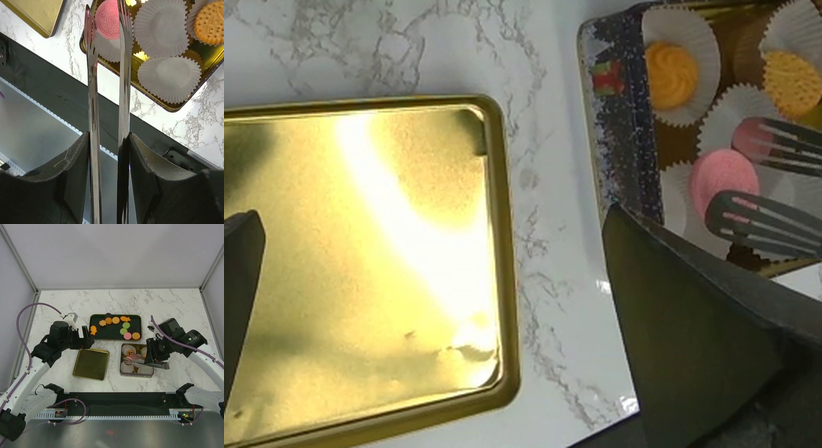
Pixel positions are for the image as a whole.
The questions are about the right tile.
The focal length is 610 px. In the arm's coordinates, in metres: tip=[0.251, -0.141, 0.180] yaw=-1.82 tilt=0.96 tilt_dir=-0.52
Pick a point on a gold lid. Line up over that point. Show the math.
Gold lid: pixel (338, 256)
Going straight down, the gripper lands at: (317, 198)
Gap right in the picture ≈ 0.011 m
Gap up in the picture ≈ -0.030 m
Picture right, in the arm's axes = (cos(yaw), sin(yaw)) = (cos(-1.82), sin(-1.82)) = (-0.247, -0.969)
Picture up, in the arm's axes = (-sin(yaw), cos(yaw)) = (0.969, -0.247)
Move = gap right × picture right + gap up × picture up = 0.011 × (-0.247, -0.969) + (-0.030) × (0.969, -0.247) = (-0.032, -0.003) m
Target = tip + move = (0.251, -0.141) + (-0.032, -0.003) = (0.219, -0.144) m
Distance to move = √((-0.032)² + (-0.003)²) = 0.032 m
Lined up already (within 0.02 m)? 0.032 ≥ 0.02, so no
